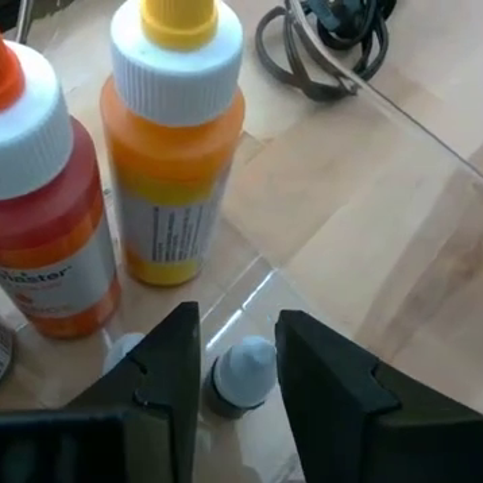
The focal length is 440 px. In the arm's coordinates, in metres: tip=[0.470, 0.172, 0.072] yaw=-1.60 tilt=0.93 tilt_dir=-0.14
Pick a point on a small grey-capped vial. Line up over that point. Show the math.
Small grey-capped vial: pixel (243, 371)
Where the gripper would land: (232, 343)
Gap right in the picture ≈ 0.003 m
Gap up in the picture ≈ -0.007 m
Picture right, in the arm's axes = (cos(yaw), sin(yaw)) = (cos(-1.60), sin(-1.60)) = (-0.029, -1.000)
Picture up, in the arm's axes = (-sin(yaw), cos(yaw)) = (1.000, -0.029)
Move = gap right × picture right + gap up × picture up = 0.003 × (-0.029, -1.000) + (-0.007) × (1.000, -0.029) = (-0.007, -0.003) m
Target = tip + move = (0.470, 0.172) + (-0.007, -0.003) = (0.463, 0.169) m
Length of the move = √((-0.007)² + (-0.003)²) = 0.008 m
Lined up already (within 0.02 m)? 0.008 < 0.02, so yes
